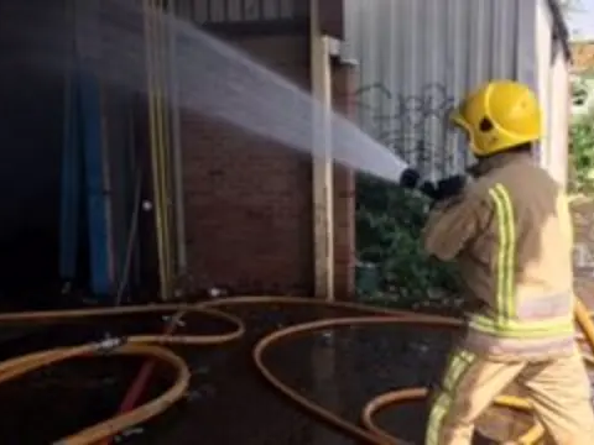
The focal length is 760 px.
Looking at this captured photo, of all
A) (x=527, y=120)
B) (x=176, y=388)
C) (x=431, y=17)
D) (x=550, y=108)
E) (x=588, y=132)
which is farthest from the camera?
(x=588, y=132)

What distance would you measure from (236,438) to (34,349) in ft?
6.00

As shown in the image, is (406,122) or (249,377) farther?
(406,122)

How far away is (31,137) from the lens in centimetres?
655

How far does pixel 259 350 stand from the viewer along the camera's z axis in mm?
4323

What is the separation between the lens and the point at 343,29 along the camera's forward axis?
5835 mm

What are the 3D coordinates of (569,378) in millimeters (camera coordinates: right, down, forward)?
(865, 497, 2427)

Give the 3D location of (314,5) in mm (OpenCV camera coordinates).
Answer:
(135, -1634, 5740)

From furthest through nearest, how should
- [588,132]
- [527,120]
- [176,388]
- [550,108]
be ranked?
1. [588,132]
2. [550,108]
3. [176,388]
4. [527,120]

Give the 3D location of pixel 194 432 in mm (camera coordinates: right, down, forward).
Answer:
(-441, 905, 3289)

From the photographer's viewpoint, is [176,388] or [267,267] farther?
[267,267]

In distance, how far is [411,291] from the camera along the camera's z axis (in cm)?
650

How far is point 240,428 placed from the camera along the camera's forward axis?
336 cm

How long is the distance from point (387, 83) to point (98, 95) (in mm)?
3417

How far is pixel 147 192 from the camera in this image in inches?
246

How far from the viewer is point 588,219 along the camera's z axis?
41.2 ft

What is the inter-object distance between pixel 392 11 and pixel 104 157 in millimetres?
3736

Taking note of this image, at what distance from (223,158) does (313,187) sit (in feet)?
2.75

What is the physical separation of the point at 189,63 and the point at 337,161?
4.78 ft

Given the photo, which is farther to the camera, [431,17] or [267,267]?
[431,17]

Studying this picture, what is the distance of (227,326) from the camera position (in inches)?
200

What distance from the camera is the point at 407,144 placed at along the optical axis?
320 inches

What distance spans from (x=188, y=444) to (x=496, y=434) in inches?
48.8
